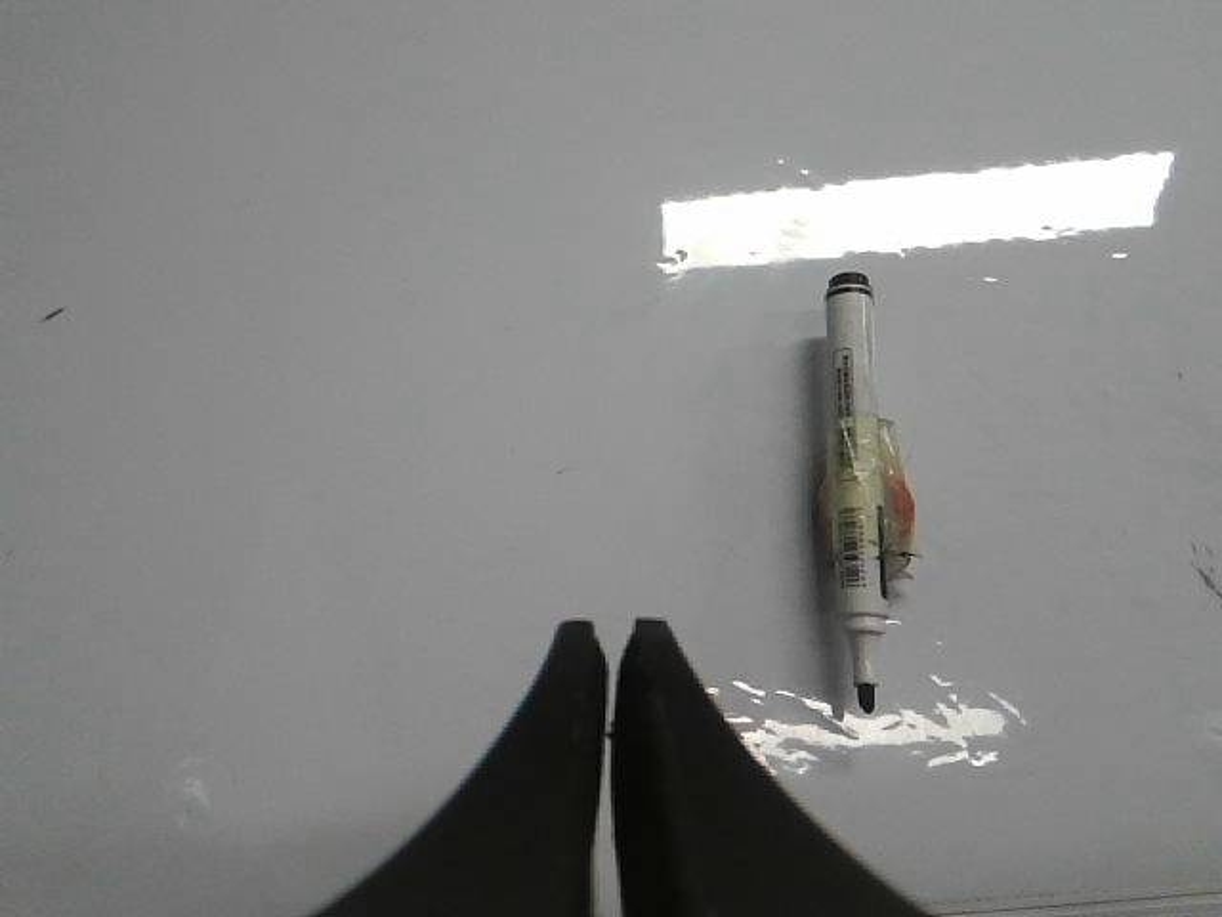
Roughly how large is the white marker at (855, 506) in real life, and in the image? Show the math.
Actual span ~ 13.3 cm
Opposite edges: (851, 273), (860, 703)
Span in the image = sqrt((860 - 851)**2 + (703 - 273)**2) = 430 px
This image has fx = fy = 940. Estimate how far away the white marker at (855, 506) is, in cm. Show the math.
Depth = focal length * actual span / span in the image = 940 * 13.3 / 430 = 29.1 cm
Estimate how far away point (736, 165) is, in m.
0.350
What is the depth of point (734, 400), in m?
0.320
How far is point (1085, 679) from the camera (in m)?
0.289
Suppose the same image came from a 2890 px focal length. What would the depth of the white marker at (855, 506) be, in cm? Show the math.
Depth = focal length * actual span / span in the image = 2890 * 13.3 / 430 = 89.4 cm
